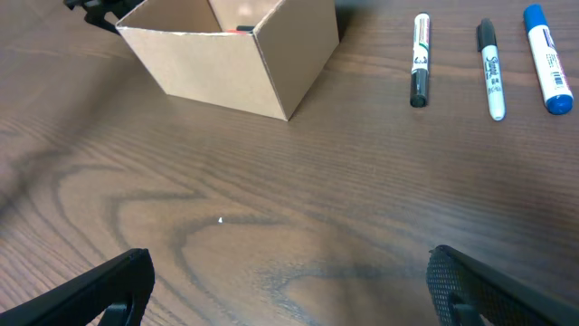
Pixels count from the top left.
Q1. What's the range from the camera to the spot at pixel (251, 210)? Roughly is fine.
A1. Somewhere near 25 cm.

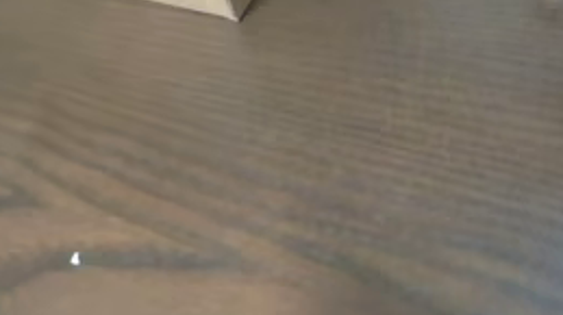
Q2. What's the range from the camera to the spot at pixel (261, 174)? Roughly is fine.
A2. Somewhere near 25 cm.

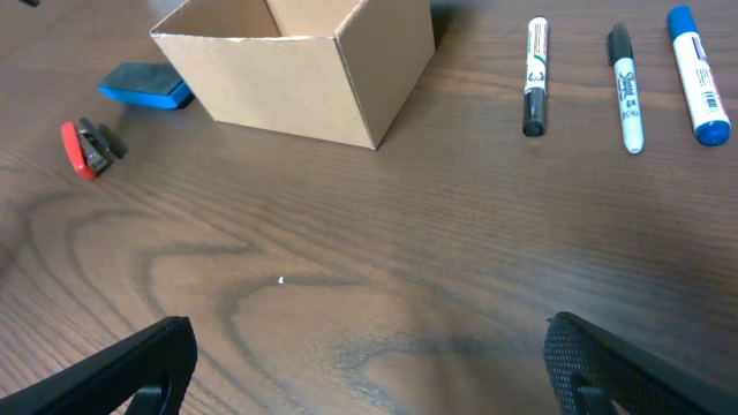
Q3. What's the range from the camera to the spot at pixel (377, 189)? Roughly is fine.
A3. Somewhere near 27 cm.

